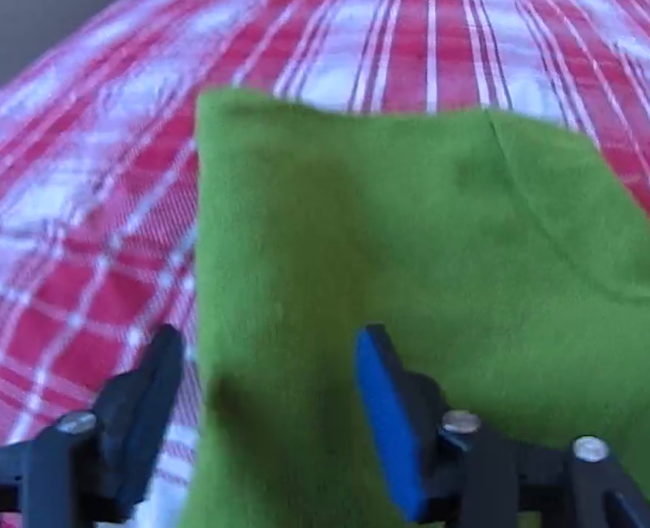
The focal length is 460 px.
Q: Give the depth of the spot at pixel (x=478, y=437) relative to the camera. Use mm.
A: It's roughly 77 millimetres from the lens.
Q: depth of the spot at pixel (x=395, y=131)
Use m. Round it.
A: 0.23 metres, roughly.
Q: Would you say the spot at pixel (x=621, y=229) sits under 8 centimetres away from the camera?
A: no
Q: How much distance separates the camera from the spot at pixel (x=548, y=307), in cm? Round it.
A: Looks like 15 centimetres.
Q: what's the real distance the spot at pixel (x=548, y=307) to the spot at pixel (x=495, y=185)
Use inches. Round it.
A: I get 3 inches.
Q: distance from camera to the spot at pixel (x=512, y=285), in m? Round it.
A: 0.16 metres.
